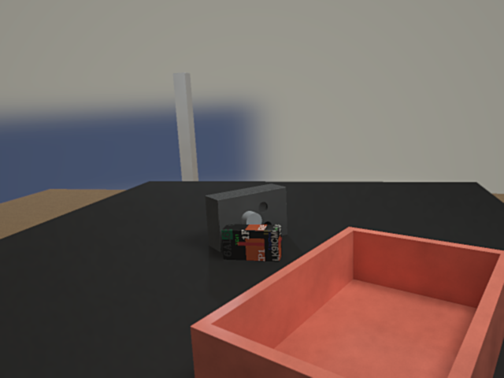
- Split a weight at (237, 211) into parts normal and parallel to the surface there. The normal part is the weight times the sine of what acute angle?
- roughly 0 degrees
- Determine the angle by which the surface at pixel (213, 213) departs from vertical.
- roughly 0 degrees
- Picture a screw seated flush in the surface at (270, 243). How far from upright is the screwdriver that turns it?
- roughly 90 degrees
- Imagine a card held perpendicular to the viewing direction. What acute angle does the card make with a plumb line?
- roughly 12 degrees
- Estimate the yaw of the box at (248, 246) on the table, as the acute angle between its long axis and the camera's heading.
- roughly 76 degrees
